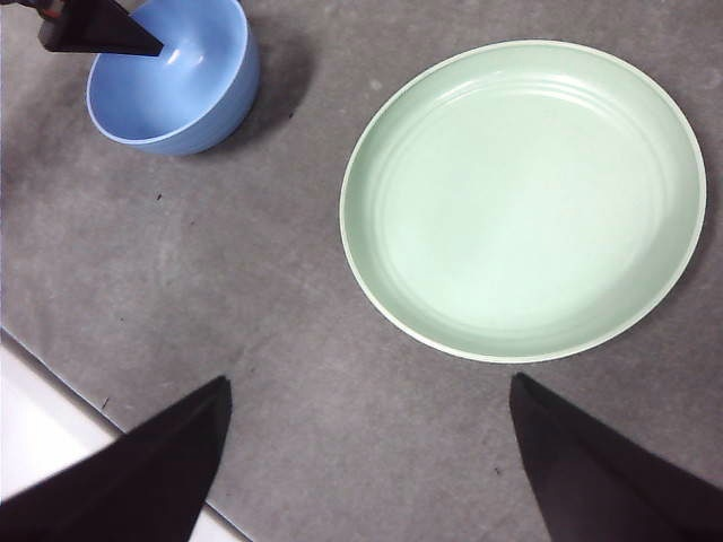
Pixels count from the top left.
To get the green plate at pixel (523, 192) over to the blue bowl at pixel (176, 102), would it have to go right or left in the image?
[A] left
[B] right
Answer:
[A]
Relative to the photo, should the green plate at pixel (523, 192) be pushed down or up so it arrives at the blue bowl at pixel (176, 102)?
[A] up
[B] down
Answer:
[A]
